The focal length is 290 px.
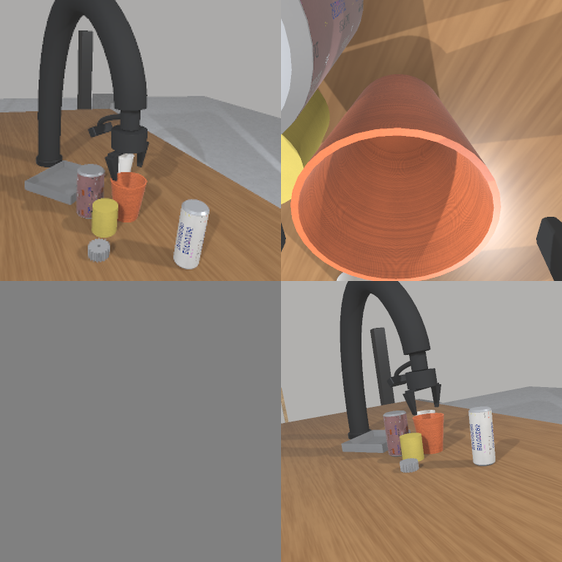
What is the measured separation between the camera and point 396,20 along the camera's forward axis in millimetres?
180

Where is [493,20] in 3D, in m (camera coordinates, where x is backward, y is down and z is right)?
(-0.184, -0.074, 0.044)

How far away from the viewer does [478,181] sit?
141mm

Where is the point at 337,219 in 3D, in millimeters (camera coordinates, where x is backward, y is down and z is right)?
(-153, 42, -44)

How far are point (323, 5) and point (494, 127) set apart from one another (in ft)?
0.539

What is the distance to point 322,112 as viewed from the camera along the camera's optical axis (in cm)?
19.3

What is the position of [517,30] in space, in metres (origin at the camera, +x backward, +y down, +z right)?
(-0.188, -0.069, 0.060)

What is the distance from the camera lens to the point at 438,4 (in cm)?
17.8

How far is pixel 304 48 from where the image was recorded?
0.071 metres

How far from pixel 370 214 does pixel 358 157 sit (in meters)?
0.041

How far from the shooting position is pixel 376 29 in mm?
182

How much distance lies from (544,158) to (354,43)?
0.557 feet

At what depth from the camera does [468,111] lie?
0.215 meters

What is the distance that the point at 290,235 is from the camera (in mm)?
269

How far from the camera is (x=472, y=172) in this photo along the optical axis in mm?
148
